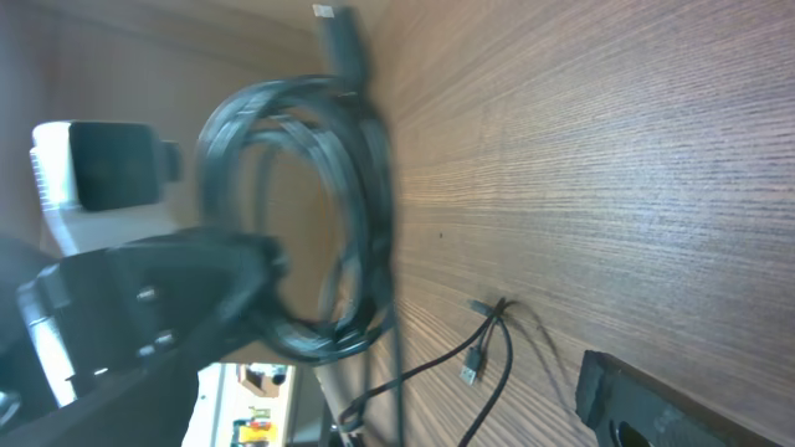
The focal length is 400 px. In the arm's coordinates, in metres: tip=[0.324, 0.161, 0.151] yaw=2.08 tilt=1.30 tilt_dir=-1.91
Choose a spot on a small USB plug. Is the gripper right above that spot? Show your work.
Small USB plug: pixel (473, 361)
Spot straight below the gripper: (788, 377)
Offset right in the image ~ -0.220 m
Offset up in the image ~ 0.014 m
Image right, in the arm's axes = (cos(yaw), sin(yaw)) = (cos(2.08), sin(2.08)) = (-0.487, 0.873)
Image up, in the arm's axes = (-sin(yaw), cos(yaw)) = (-0.873, -0.487)
Move = offset right * image right + offset up * image up = -0.220 * (-0.487, 0.873) + 0.014 * (-0.873, -0.487) = (0.095, -0.199) m
Target = tip + move = (0.324, 0.161) + (0.095, -0.199) = (0.419, -0.038) m
Length of the move = sqrt(0.095**2 + (-0.199)**2) = 0.221 m
Lined up (within 0.02 m)? 0.221 >= 0.02, so no
